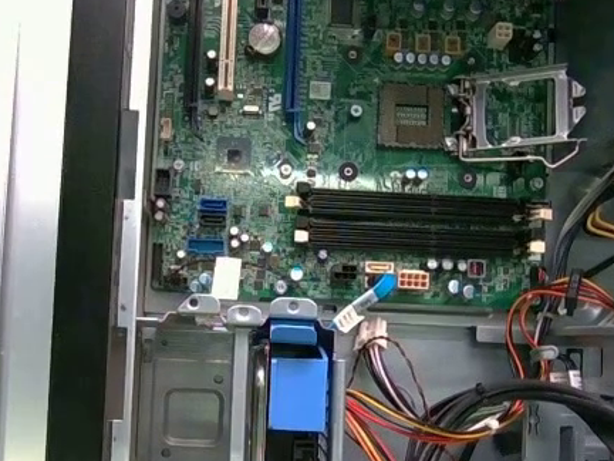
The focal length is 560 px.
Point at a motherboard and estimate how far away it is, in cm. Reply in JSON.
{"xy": [320, 120], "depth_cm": 35.6}
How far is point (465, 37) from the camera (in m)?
0.359
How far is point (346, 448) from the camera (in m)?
0.363
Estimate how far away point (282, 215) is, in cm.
35.4
